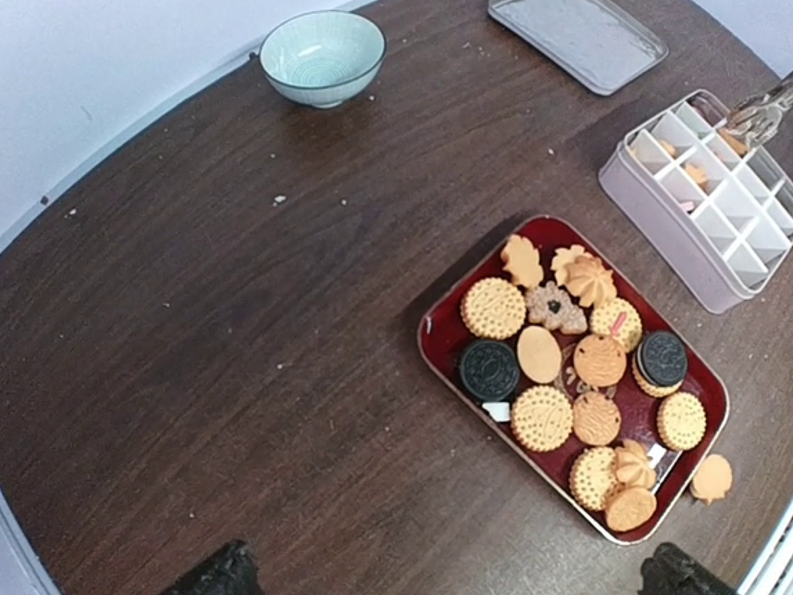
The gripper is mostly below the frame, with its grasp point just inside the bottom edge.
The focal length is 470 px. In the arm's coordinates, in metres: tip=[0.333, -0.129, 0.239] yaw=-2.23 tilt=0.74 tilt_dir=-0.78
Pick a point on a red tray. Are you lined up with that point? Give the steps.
Red tray: pixel (444, 334)
Where the gripper would land if lowered straight down: (411, 510)
Gap right in the image: about 0.020 m
Gap up in the image: about 0.127 m
Image right, in the arm's axes = (cos(yaw), sin(yaw)) = (cos(-2.23), sin(-2.23)) = (-0.612, -0.790)
Image up, in the arm's axes = (-sin(yaw), cos(yaw)) = (0.790, -0.612)
Move = gap right * image right + gap up * image up = 0.020 * (-0.612, -0.790) + 0.127 * (0.790, -0.612) = (0.088, -0.094) m
Goal = tip + move = (0.333, -0.129) + (0.088, -0.094) = (0.421, -0.223) m
Length of the move = sqrt(0.088^2 + (-0.094)^2) = 0.129 m
Lined up (within 0.02 m)? 0.129 >= 0.02, so no
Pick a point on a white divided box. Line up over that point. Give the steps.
White divided box: pixel (731, 226)
Where the gripper would land if lowered straight down: (411, 510)
Gap right in the image: about 0.273 m
Gap up in the image: about 0.226 m
Image right, in the arm's axes = (cos(yaw), sin(yaw)) = (cos(-2.23), sin(-2.23)) = (-0.612, -0.790)
Image up, in the arm's axes = (-sin(yaw), cos(yaw)) = (0.790, -0.612)
Move = gap right * image right + gap up * image up = 0.273 * (-0.612, -0.790) + 0.226 * (0.790, -0.612) = (0.011, -0.354) m
Goal = tip + move = (0.333, -0.129) + (0.011, -0.354) = (0.344, -0.483) m
Length of the move = sqrt(0.011^2 + (-0.354)^2) = 0.354 m
Lined up to begin with (within 0.02 m)? 0.354 >= 0.02, so no
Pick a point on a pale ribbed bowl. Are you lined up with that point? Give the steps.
Pale ribbed bowl: pixel (320, 57)
Where the gripper would land if lowered straight down: (411, 510)
Gap right in the image: about -0.103 m
Gap up in the image: about 0.387 m
Image right, in the arm's axes = (cos(yaw), sin(yaw)) = (cos(-2.23), sin(-2.23)) = (-0.612, -0.790)
Image up, in the arm's axes = (-sin(yaw), cos(yaw)) = (0.790, -0.612)
Move = gap right * image right + gap up * image up = -0.103 * (-0.612, -0.790) + 0.387 * (0.790, -0.612) = (0.369, -0.155) m
Goal = tip + move = (0.333, -0.129) + (0.369, -0.155) = (0.702, -0.284) m
Length of the move = sqrt(0.369^2 + (-0.155)^2) = 0.400 m
Lined up (within 0.02 m)? 0.400 >= 0.02, so no
